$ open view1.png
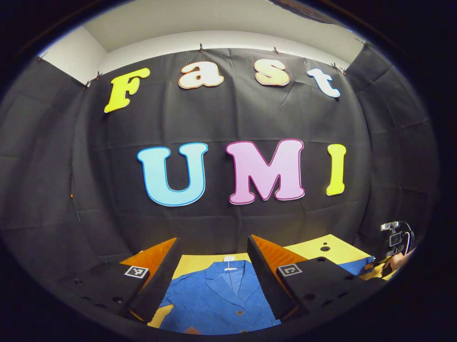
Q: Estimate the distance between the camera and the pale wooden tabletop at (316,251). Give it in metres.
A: 0.581 m
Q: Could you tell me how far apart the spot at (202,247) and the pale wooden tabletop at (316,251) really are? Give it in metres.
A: 0.596 m
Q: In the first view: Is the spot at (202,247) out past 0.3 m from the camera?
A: yes
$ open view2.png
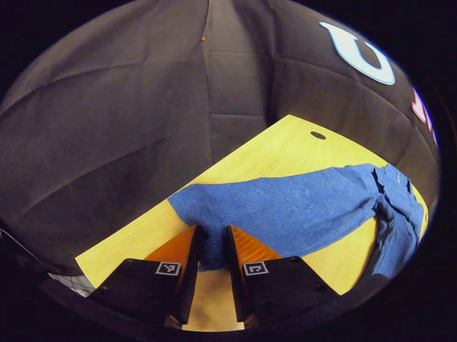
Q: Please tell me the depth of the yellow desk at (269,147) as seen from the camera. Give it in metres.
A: 0.324 m
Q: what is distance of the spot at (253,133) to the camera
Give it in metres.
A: 0.742 m
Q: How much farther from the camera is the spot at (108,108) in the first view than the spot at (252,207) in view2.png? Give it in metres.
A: 0.437 m
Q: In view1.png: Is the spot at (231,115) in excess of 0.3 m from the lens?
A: yes
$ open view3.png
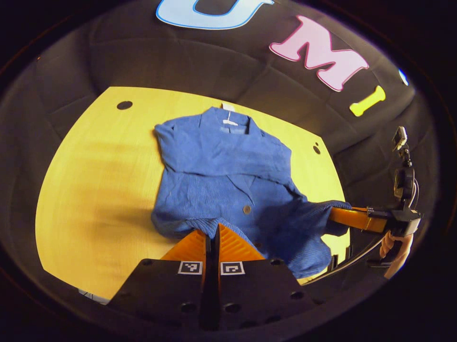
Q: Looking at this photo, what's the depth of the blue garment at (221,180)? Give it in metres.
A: 0.369 m
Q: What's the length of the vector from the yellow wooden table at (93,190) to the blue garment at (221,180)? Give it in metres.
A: 0.314 m
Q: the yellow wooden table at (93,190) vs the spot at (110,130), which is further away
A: the spot at (110,130)
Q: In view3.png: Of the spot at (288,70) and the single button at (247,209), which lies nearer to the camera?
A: the single button at (247,209)
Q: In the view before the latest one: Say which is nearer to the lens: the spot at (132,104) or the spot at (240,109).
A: the spot at (132,104)
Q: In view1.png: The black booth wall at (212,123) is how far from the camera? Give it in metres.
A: 0.653 m
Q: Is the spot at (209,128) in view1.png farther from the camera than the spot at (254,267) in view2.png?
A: yes
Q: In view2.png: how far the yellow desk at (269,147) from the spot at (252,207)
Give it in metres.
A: 0.191 m
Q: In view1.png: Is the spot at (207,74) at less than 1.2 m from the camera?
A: yes
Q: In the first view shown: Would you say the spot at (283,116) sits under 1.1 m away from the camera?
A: yes
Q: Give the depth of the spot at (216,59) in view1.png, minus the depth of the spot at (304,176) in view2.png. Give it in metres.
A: 0.427 m
